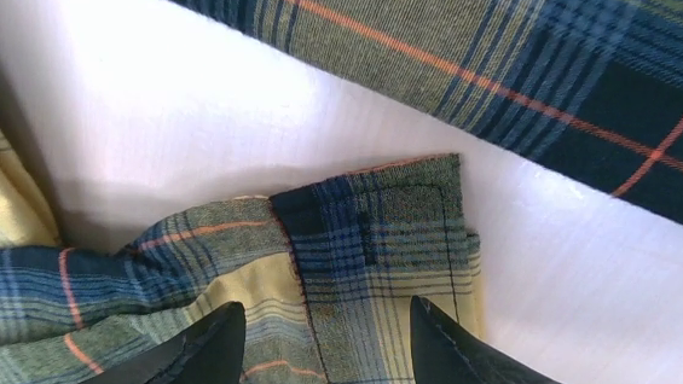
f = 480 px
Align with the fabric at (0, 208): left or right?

Left for the fabric at (0, 208).

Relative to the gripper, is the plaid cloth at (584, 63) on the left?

No.

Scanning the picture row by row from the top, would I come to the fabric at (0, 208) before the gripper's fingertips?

Yes.

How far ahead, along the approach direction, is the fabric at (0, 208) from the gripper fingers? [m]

About 0.024 m.

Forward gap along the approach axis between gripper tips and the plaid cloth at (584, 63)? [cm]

Around 2.0 cm forward.

